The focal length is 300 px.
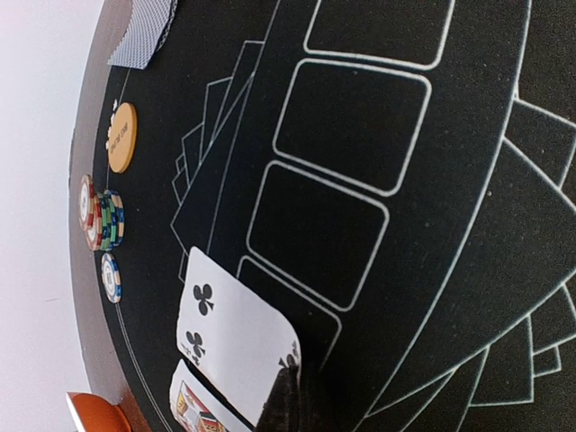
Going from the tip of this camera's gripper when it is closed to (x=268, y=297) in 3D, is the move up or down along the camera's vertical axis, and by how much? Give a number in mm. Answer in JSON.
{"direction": "up", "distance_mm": 27}

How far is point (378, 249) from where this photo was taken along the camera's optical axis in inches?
3.07

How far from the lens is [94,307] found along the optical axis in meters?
0.268

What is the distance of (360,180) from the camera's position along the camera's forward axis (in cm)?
8.0

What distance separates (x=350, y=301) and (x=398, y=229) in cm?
2.5

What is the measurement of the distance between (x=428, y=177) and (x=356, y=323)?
0.045m

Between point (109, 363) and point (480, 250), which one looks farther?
point (109, 363)

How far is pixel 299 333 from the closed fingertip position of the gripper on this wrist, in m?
0.017

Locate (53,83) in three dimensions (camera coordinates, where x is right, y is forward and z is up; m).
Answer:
(-0.317, 0.277, 0.185)

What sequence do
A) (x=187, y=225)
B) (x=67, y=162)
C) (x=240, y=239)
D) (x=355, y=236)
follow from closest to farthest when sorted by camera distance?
(x=355, y=236)
(x=240, y=239)
(x=187, y=225)
(x=67, y=162)

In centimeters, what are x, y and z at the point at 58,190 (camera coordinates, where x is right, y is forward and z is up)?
(-32.4, 32.2, 4.7)

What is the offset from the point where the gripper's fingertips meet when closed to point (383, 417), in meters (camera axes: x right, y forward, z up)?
(0.026, -0.016, -0.007)

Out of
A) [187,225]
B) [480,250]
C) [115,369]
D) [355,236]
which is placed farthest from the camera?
[115,369]

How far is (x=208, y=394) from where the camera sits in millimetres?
130

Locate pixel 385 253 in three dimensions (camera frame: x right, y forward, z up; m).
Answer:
(0.023, 0.077, -0.007)

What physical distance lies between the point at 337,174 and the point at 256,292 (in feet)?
0.168

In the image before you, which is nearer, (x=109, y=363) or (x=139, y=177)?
(x=139, y=177)

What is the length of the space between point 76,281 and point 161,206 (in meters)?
0.293

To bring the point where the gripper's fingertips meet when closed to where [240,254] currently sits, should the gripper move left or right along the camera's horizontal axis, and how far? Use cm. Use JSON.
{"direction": "left", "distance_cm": 2.2}

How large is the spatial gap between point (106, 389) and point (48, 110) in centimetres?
36.8

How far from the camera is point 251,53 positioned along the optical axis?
0.338 ft

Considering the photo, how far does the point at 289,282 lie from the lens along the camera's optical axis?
0.097m

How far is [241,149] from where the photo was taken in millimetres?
108

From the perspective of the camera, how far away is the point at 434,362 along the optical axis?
0.069 m

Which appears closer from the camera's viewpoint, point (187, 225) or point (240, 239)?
point (240, 239)

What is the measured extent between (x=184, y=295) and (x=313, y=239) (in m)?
0.080

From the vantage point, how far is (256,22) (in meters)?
0.101
